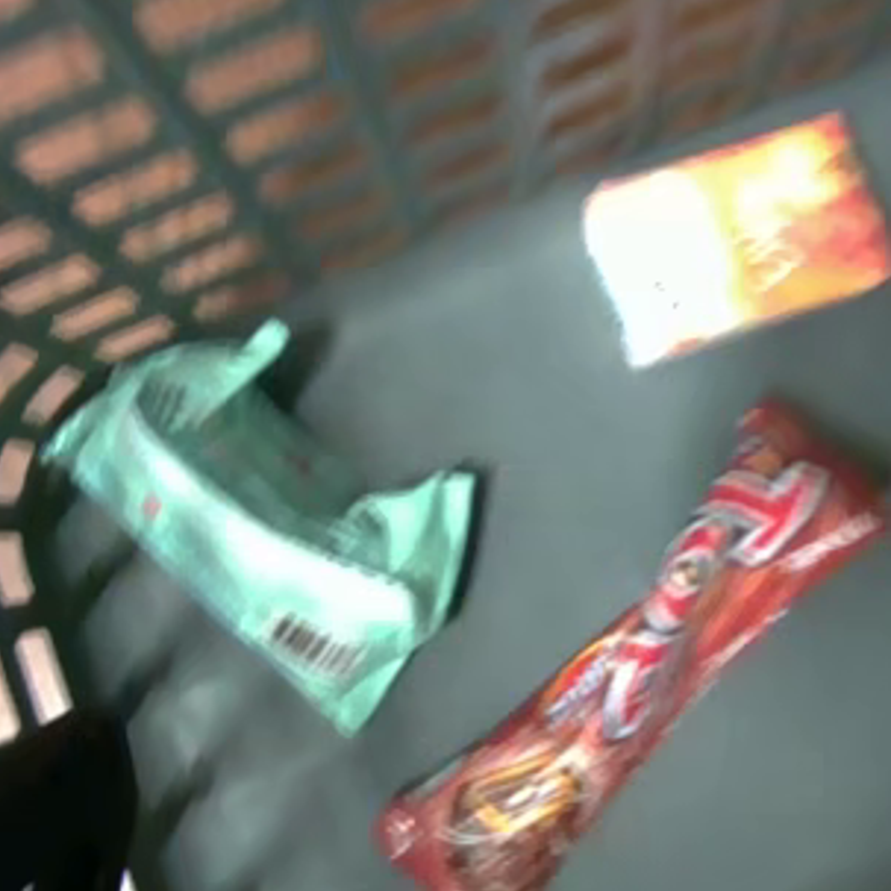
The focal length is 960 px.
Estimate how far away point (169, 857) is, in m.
0.28
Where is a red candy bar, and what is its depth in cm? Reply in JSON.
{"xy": [480, 830], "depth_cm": 25.7}
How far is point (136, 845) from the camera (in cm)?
27.8
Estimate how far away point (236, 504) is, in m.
0.25
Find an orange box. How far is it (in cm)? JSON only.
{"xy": [739, 239], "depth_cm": 26.7}
